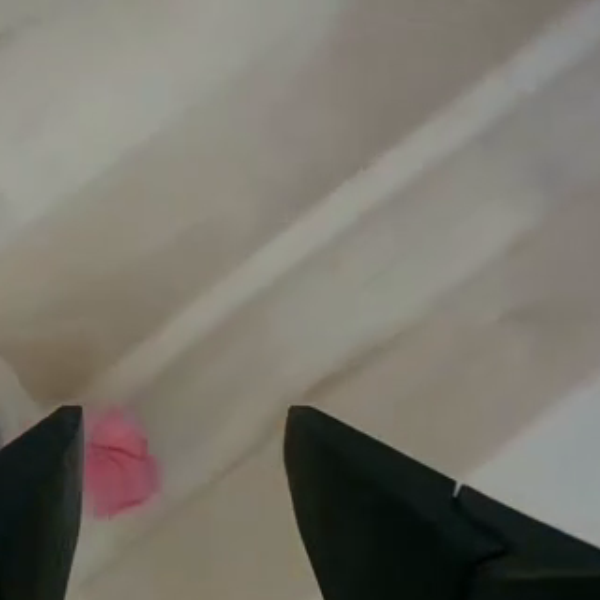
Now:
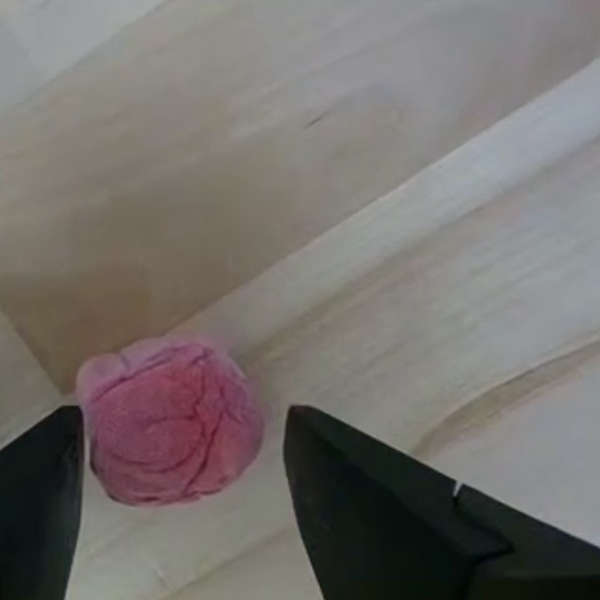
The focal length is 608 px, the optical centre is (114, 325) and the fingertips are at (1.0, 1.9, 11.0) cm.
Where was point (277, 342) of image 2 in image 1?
[178, 367]
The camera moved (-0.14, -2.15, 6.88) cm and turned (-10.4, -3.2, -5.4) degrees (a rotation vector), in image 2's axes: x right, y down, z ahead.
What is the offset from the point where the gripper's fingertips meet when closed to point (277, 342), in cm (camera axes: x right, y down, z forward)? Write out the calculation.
Match in image 1: (178, 367)
Lens distortion: small
Without the rotation = (178, 367) rotated by (10.4, 3.2, 5.4) degrees = (214, 264)
Disparity in y = 264 - 342 = -78 px
Pixels from centre = 264 - 325 = -61 px
Depth = (focal length * move down - pixels from centre * move ahead) / disparity = (608 * (-2.15) - (-61) * 6.88) / (-78) = (-1307.2 - (-419.68)) / (-78) = -887.52 / (-78) = 11.4 cm
Right of the camera = (x - centre x) * depth / focal length = (277 - 114) * 11.4 / 608 = 3.1 cm
Down from the camera = (y - centre y) * depth / focal length = (342 - 325) * 11.4 / 608 = 0.3 cm
From the fingertips = (right, down, depth) - fingertips = (3.1, 0.3, 11.4) - (1.0, 1.9, 11.0) = (2.1, -1.6, 0.4) cm
Would closing now pinch that exact spot? maybe
